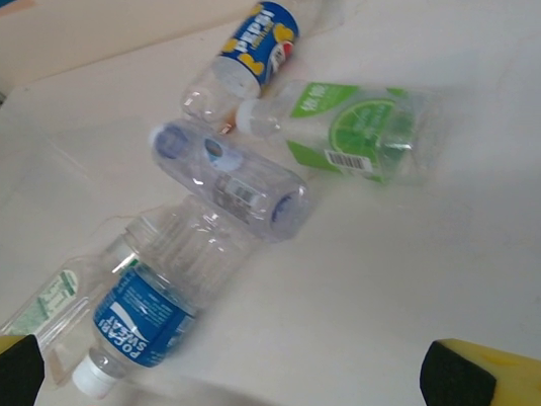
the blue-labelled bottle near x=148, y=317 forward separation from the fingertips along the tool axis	5.5 inches
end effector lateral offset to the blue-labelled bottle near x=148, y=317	2.2 inches to the left
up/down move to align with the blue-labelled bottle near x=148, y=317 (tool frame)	4.3 inches down
